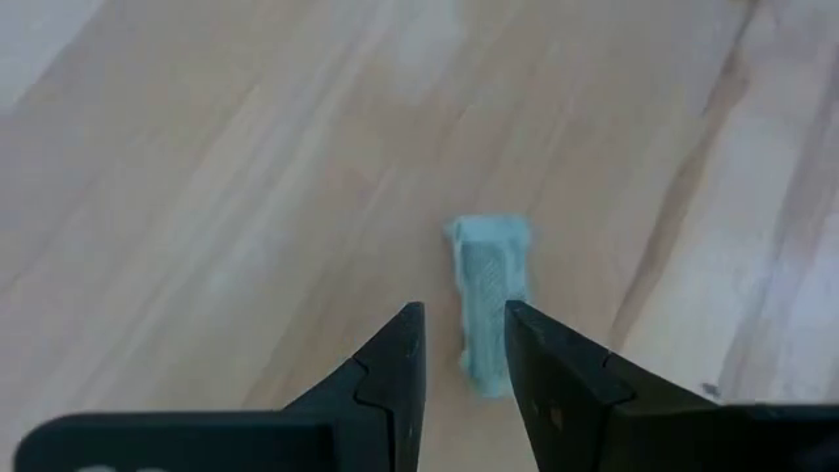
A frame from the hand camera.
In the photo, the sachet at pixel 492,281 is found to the right of the gripper.
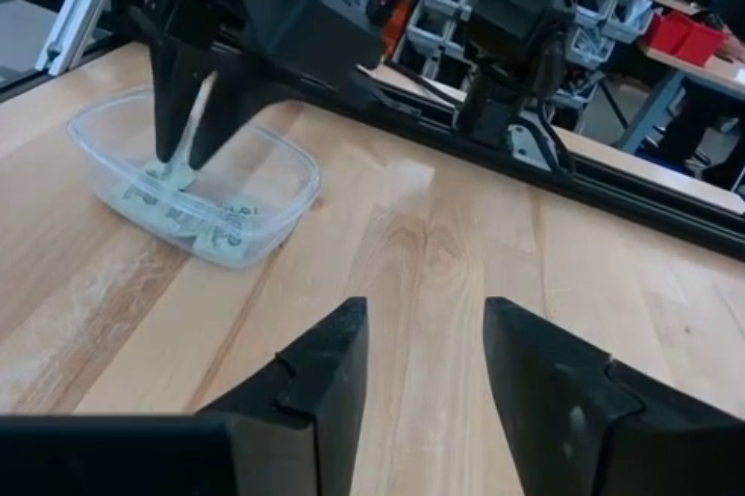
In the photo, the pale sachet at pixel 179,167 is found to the left of the gripper.
